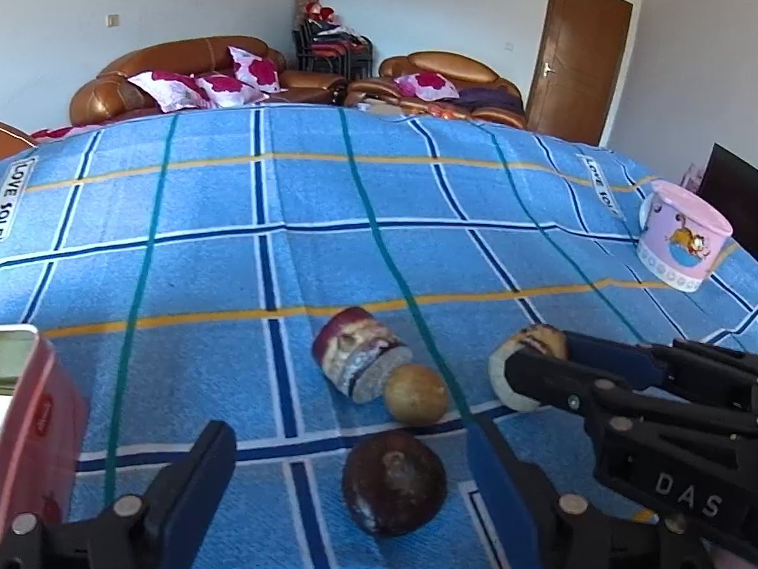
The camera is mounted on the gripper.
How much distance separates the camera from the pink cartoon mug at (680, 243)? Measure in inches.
approximately 10.5 inches
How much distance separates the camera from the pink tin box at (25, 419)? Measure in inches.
approximately 3.8 inches
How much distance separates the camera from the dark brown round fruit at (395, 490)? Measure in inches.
approximately 4.7 inches
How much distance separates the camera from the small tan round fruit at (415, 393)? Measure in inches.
approximately 6.0 inches
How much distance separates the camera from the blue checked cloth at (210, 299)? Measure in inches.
approximately 8.1 inches
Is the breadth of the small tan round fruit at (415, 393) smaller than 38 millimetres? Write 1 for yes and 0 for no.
1
